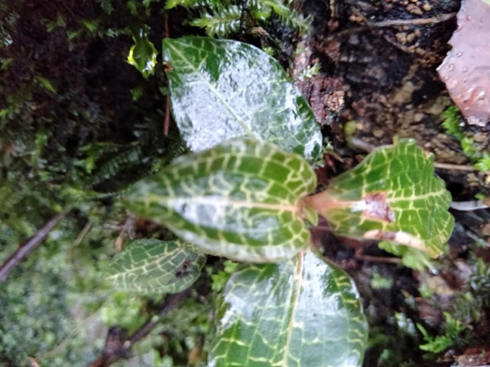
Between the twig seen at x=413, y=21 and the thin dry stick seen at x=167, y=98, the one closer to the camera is the twig.
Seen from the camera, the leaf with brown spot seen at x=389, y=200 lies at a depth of fourteen centimetres.
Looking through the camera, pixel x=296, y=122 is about sixteen centimetres away.
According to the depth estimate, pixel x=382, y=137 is eighteen centimetres from the camera.
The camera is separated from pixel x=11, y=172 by nineteen centimetres.
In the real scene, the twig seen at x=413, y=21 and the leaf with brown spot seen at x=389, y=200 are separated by five centimetres, point to point.
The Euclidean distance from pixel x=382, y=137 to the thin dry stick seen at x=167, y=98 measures six centimetres.
